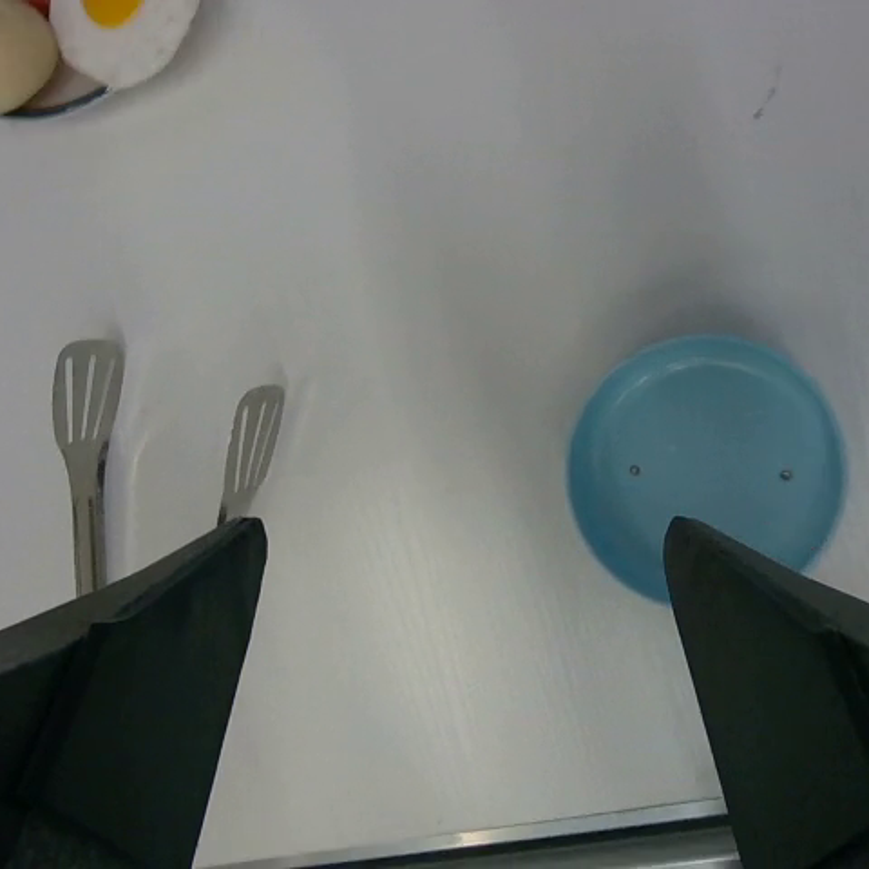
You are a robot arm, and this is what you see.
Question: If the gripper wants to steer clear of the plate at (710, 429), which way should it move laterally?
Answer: Left

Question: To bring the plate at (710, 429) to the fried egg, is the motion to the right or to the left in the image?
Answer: Left

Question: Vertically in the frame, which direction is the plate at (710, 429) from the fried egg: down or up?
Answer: Down

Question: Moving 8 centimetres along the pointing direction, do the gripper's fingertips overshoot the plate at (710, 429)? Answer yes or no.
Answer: No

